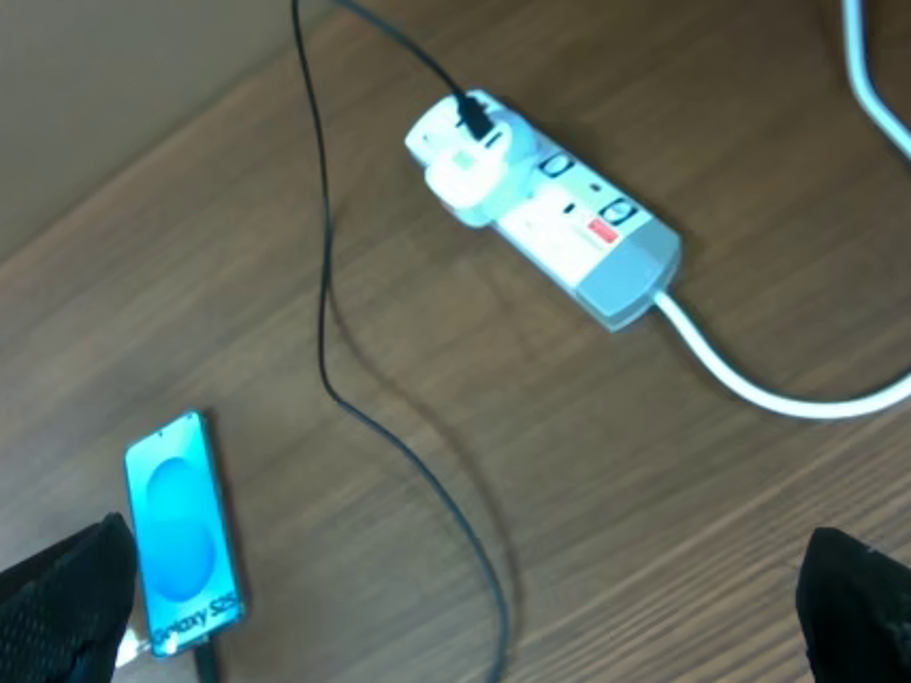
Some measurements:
(1) From the camera, how far is the phone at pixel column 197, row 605?
A: 84 centimeters
B: 42 centimeters
C: 11 centimeters
D: 21 centimeters
Solution: B
(2) vertical offset of the phone from the tool axis in the end effector's frame?
A: 27 centimeters up
B: 27 centimeters down
Solution: B
(3) Side of the phone with respect to the end effector: left or right?
A: left
B: right
Solution: A
